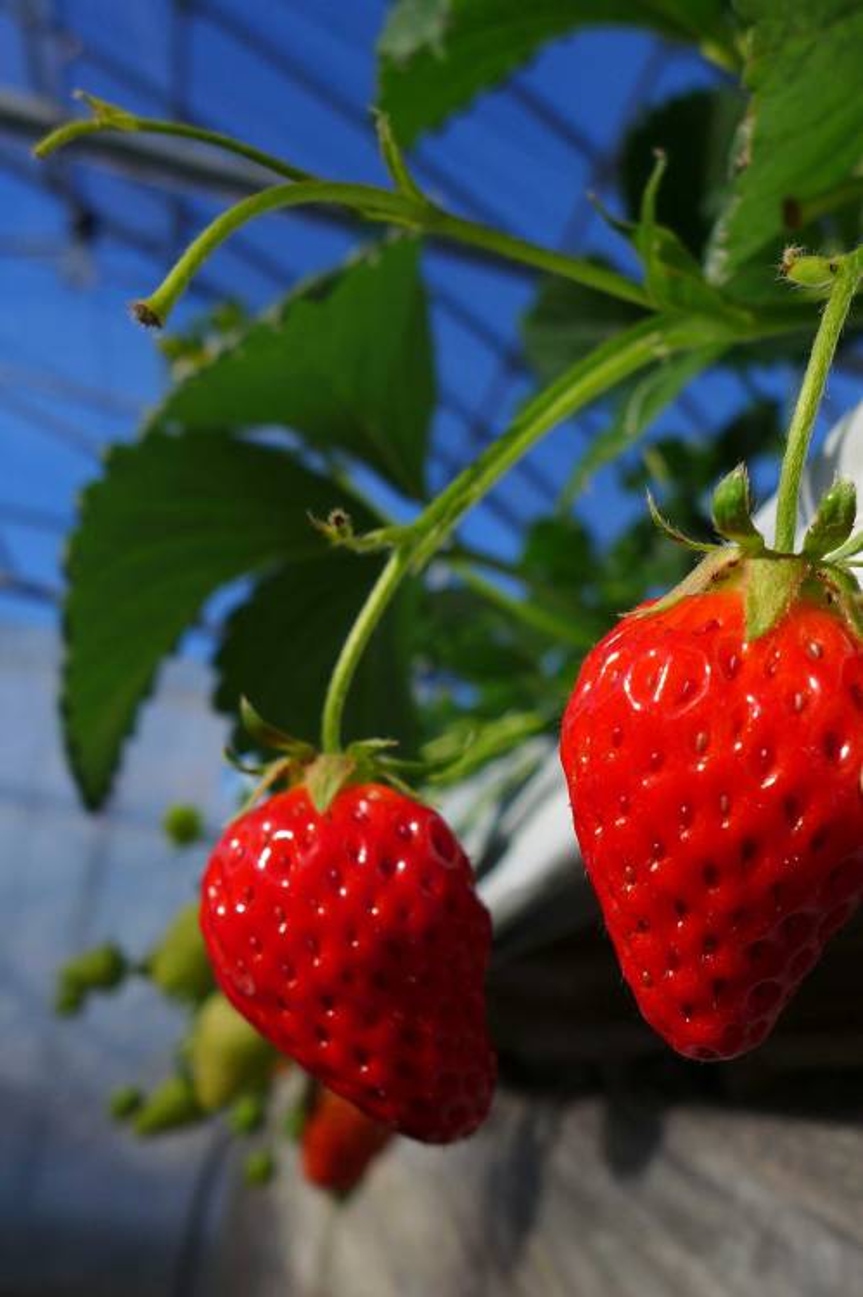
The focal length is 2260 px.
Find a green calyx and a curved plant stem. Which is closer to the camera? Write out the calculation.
Green calyx: at (317, 763), depth ≈ 27.7 cm
Curved plant stem: at (345, 198), depth ≈ 23.9 cm
Depths: 23.9 < 27.7
Closer: curved plant stem
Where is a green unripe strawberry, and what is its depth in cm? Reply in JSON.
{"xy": [227, 1055], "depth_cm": 51.7}
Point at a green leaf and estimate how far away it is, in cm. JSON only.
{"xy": [166, 568], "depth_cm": 37.0}
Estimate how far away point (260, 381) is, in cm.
36.6
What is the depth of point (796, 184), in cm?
27.3
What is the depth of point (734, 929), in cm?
21.3
